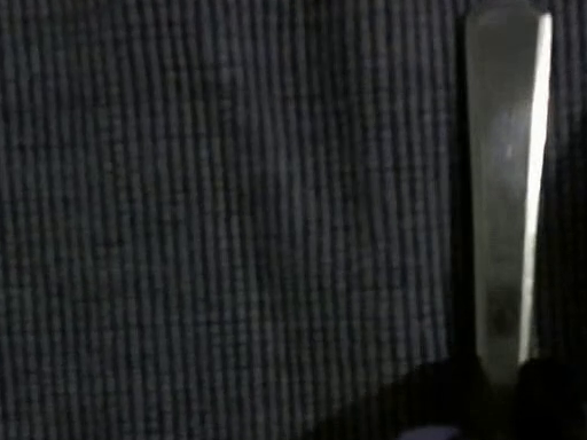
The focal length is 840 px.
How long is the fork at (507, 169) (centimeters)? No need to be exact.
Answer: Around 8 centimeters.
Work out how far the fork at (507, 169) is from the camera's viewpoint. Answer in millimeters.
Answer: Around 166 millimeters.
